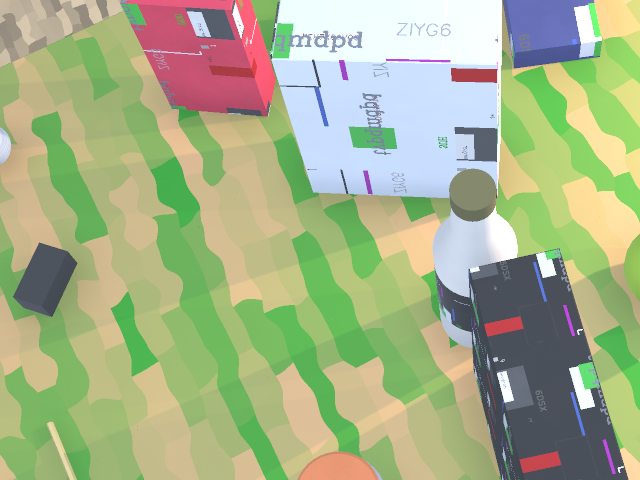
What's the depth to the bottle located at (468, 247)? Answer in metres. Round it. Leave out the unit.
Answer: 0.81
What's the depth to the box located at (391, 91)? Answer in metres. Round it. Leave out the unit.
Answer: 0.86
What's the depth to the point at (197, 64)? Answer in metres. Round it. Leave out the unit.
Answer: 1.01
